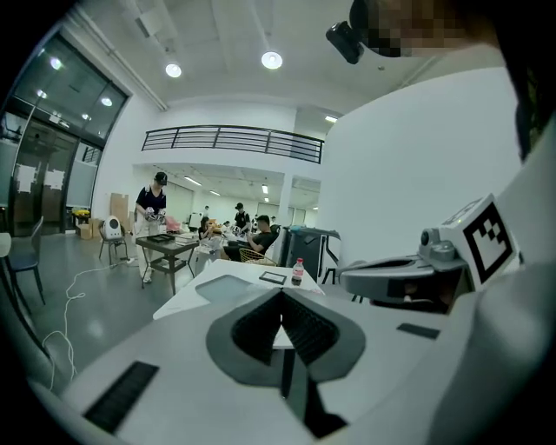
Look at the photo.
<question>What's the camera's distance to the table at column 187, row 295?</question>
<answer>From where the picture was taken, the table at column 187, row 295 is about 1.5 ft away.</answer>
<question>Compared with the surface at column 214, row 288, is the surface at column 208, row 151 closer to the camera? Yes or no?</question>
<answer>No</answer>
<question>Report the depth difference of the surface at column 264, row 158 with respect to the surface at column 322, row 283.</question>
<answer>Along the depth axis, the surface at column 264, row 158 lies beyond the surface at column 322, row 283 by 5.6 ft.</answer>
